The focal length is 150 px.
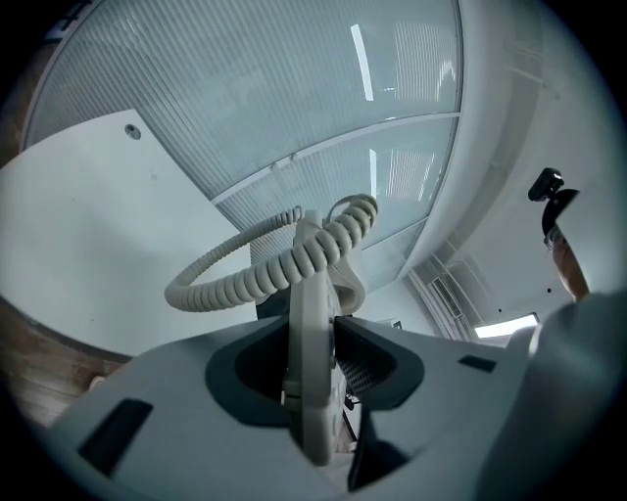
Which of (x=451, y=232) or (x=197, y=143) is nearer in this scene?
(x=197, y=143)

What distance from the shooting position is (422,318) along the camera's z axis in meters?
2.67

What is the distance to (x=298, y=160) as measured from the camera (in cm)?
58.6

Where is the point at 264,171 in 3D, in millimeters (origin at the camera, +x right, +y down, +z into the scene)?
(-210, -321, 556)

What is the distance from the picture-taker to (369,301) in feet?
10.20

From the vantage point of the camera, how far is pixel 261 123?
421mm

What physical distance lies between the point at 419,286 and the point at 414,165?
9.130ft

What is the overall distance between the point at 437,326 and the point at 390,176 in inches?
139.91

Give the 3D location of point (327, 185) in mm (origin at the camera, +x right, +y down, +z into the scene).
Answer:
(68, -332, 734)

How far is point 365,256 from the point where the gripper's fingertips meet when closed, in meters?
1.56

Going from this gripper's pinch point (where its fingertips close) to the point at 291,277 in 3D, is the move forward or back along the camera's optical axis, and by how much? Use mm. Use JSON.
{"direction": "back", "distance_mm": 33}

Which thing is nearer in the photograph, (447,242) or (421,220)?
(421,220)

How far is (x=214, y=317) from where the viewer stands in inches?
13.94

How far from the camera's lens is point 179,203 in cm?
34.6

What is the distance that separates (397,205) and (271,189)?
93.1 centimetres

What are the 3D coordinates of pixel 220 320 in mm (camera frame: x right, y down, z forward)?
(-280, 215, 373)

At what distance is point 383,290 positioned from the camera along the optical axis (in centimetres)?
315.4

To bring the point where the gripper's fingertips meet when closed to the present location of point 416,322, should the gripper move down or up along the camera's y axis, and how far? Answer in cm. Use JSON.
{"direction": "down", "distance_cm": 157.1}

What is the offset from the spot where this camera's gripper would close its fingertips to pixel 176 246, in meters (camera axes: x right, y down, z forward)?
(-0.372, -0.061, 0.197)

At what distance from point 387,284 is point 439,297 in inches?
45.18

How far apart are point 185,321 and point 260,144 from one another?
2.052 ft

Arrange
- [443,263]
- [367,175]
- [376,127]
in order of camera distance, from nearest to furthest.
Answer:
[376,127] → [367,175] → [443,263]

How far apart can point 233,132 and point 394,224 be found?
1.32 meters

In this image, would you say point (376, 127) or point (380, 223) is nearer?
point (376, 127)

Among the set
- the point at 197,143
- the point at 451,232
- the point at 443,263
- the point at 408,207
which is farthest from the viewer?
the point at 443,263

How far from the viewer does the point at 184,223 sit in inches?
13.87

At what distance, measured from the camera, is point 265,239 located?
884 mm
